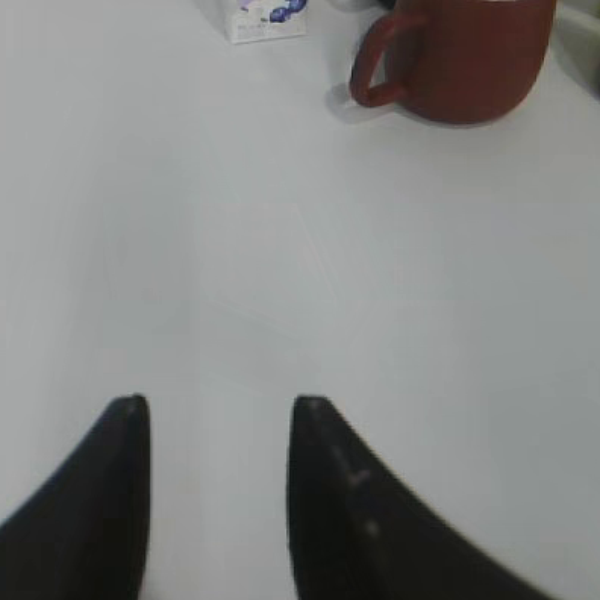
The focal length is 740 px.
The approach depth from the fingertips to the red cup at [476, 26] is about 31 centimeters.
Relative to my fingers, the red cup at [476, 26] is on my right.
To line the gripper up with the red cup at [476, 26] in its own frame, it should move 14 centimeters to the right and 4 centimeters up.
